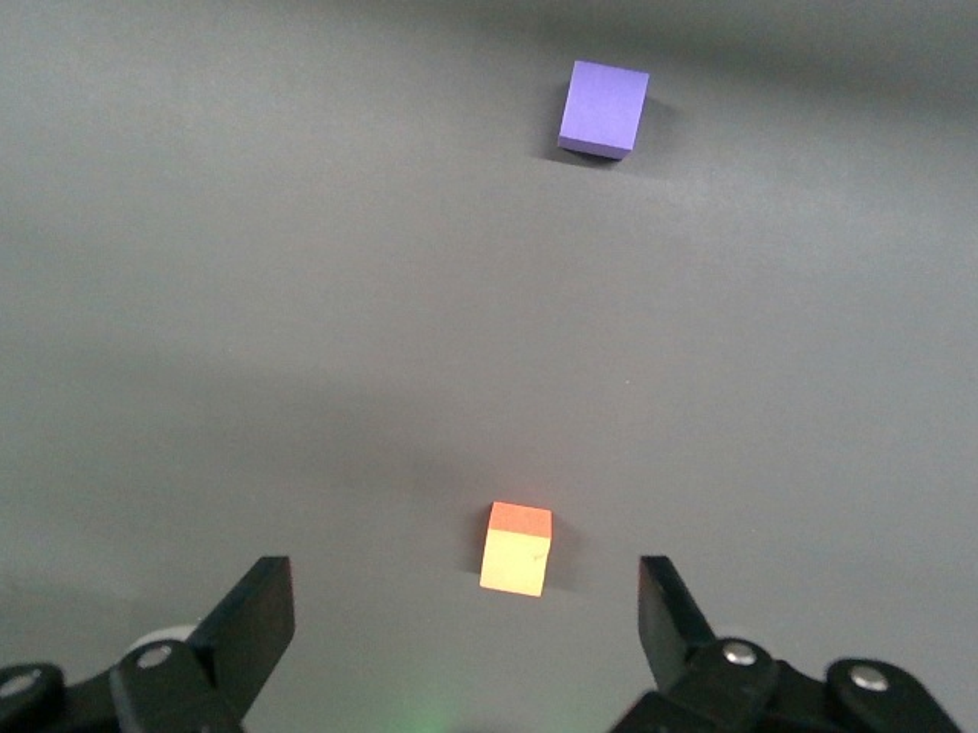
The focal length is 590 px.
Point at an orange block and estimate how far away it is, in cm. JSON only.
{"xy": [518, 547], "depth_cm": 56.2}
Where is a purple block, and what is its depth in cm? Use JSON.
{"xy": [602, 109], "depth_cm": 47.7}
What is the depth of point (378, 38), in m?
0.534
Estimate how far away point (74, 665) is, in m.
0.701
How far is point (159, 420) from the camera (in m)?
0.629
